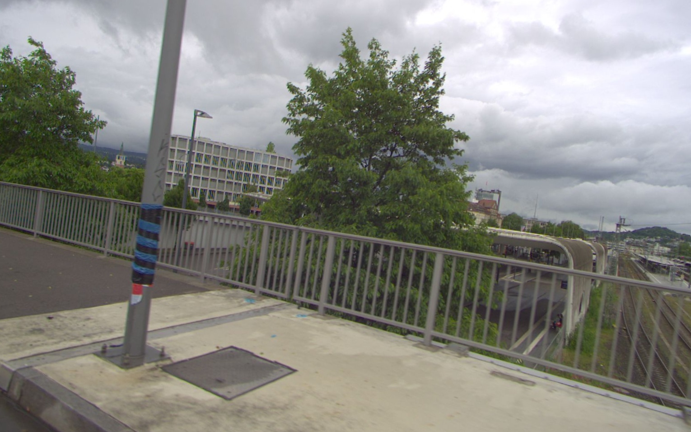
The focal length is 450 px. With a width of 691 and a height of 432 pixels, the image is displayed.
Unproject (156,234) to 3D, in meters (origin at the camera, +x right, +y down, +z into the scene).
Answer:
(-1.42, 0.14, 3.35)

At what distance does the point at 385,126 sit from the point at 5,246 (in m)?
8.18

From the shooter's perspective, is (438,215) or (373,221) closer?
(438,215)

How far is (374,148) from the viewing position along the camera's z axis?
10558mm

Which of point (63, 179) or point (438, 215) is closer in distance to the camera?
point (438, 215)

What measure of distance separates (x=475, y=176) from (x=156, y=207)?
11506 millimetres

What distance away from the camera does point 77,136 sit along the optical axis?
14133 millimetres

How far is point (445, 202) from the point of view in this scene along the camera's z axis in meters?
9.09

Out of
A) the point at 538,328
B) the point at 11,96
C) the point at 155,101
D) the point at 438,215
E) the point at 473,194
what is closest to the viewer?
the point at 155,101

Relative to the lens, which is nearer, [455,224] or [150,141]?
[150,141]

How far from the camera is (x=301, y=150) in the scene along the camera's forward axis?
1062 cm

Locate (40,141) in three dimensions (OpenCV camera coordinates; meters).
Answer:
(-8.19, -1.94, 11.97)

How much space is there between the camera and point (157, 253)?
11.2 feet

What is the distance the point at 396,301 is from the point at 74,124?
10885mm

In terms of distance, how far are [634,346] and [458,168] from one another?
35.2 meters

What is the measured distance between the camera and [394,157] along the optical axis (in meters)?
12.9

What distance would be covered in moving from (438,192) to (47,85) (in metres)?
11.1

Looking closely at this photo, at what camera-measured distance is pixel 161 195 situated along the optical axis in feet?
11.0

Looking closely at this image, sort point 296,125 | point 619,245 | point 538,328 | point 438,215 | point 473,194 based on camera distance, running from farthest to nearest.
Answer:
point 619,245 → point 538,328 → point 473,194 → point 296,125 → point 438,215

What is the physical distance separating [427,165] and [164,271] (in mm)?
6303

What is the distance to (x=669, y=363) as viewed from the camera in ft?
113

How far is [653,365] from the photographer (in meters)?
33.8

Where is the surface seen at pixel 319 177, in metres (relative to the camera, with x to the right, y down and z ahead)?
(-0.59, -0.87, 10.52)
